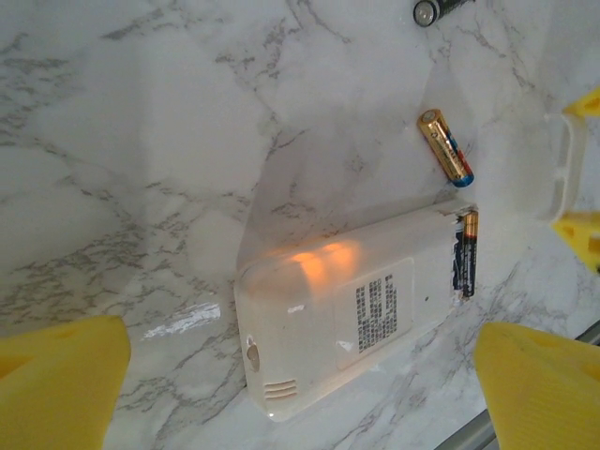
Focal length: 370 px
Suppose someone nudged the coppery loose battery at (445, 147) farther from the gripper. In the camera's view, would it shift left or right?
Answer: right
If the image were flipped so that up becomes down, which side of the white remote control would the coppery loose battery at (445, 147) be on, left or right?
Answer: right
